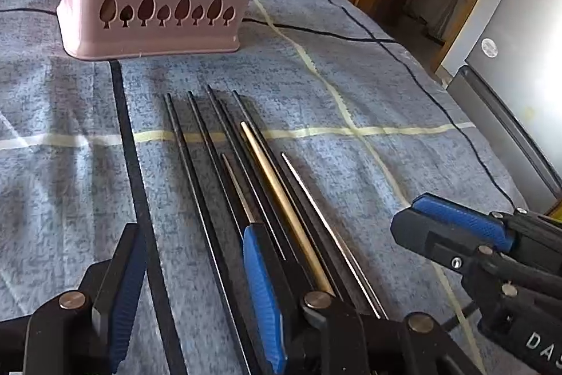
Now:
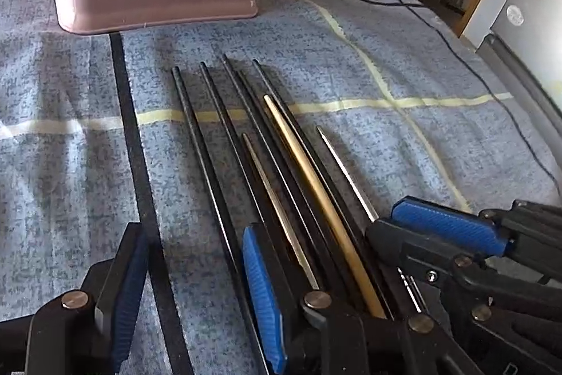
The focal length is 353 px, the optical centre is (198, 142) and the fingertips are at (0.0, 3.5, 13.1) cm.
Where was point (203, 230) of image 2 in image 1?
[189, 229]
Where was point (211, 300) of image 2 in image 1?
[194, 284]
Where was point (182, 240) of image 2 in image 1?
[172, 235]
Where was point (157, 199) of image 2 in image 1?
[151, 202]
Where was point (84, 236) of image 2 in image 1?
[91, 229]
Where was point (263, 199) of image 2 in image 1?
[238, 207]
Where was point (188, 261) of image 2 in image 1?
[176, 252]
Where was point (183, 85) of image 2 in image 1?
[173, 110]
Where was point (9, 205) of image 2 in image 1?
[27, 203]
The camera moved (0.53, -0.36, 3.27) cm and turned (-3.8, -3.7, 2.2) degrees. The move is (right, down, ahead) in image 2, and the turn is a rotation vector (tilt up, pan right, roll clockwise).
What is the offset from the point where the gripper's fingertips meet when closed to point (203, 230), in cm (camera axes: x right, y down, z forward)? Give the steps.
Same point in image 1: (189, 229)
Lens distortion: small
Corrected for the turn = (189, 229) rotated by (3.8, 3.7, -2.2) degrees = (215, 204)
Disparity in y = 204 - 230 = -26 px
Pixels from centre = 204 - 142 = 62 px
Depth = (focal length * move down - pixels from centre * move ahead) / disparity = (353 * (-0.36) - 62 * 3.27) / (-26) = (-127.08 - 202.74) / (-26) = -329.82 / (-26) = 12.7 cm
Right of the camera = (x - centre x) * depth / focal length = (203 - 198) * 12.7 / 353 = 0.2 cm
Down from the camera = (y - centre y) * depth / focal length = (230 - 142) * 12.7 / 353 = 3.2 cm
From the fingertips = (right, down, depth) - fingertips = (0.2, 3.2, 12.7) - (0.0, 3.5, 13.1) = (0.2, -0.3, -0.4) cm
Between the fingers? yes
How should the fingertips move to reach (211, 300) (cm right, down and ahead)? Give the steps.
Same point in image 1: (194, 284)
Lens distortion: large, but it mostly cancels out here
Corrected for the turn = (194, 284) rotated by (3.8, 3.7, -2.2) degrees = (222, 257)
Disparity in y = 257 - 300 = -43 px
Pixels from centre = 257 - 142 = 115 px
Depth = (focal length * move down - pixels from centre * move ahead) / disparity = (353 * (-0.36) - 115 * 3.27) / (-43) = (-127.08 - 376.05) / (-43) = -503.13 / (-43) = 11.7 cm
Right of the camera: about 0.5 cm
Down from the camera: about 5.6 cm
From the fingertips = (right, down, depth) - fingertips = (0.5, 5.6, 11.7) - (0.0, 3.5, 13.1) = (0.5, 2.1, -1.4) cm
Between the fingers? maybe
